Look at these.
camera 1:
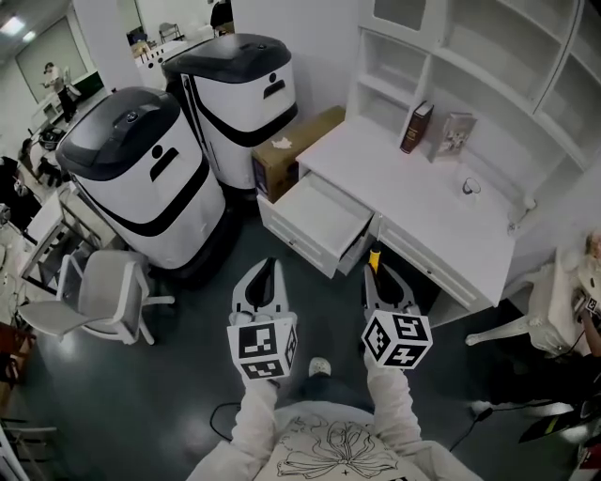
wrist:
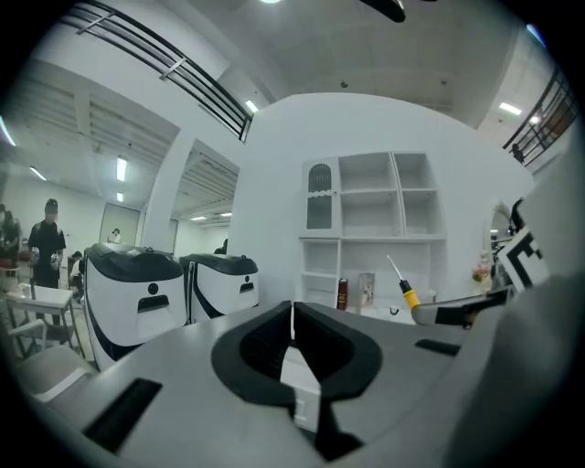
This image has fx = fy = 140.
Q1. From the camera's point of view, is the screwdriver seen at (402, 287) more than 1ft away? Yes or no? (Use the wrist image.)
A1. no

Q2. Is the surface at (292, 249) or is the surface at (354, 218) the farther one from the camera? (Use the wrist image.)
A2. surface at (292, 249)

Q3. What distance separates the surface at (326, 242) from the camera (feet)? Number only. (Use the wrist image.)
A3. 3.6

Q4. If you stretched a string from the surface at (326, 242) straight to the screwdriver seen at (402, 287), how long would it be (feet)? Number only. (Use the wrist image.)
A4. 3.0

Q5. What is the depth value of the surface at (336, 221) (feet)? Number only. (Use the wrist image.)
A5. 3.0

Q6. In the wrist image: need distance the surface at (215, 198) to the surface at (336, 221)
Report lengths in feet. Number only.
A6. 12.9

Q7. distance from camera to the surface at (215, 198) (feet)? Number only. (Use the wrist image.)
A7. 12.2

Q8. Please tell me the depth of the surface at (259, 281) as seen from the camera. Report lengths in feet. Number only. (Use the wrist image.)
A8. 4.8

